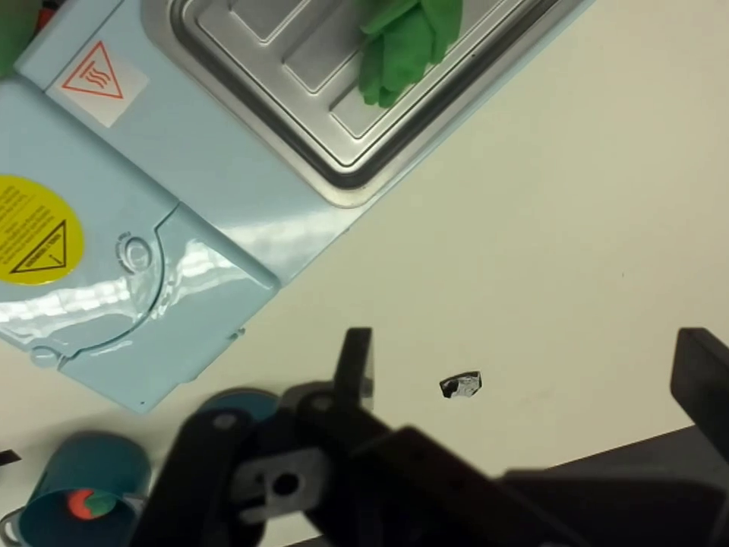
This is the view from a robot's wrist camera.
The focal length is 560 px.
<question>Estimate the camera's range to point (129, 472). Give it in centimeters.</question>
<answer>62.2 cm</answer>
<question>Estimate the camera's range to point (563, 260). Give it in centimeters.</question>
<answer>62.3 cm</answer>
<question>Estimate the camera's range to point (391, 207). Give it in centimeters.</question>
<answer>56.5 cm</answer>
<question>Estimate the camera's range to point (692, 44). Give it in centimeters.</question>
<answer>51.9 cm</answer>
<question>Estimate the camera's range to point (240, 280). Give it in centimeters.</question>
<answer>34.4 cm</answer>
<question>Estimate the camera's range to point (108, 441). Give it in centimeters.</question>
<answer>64.7 cm</answer>
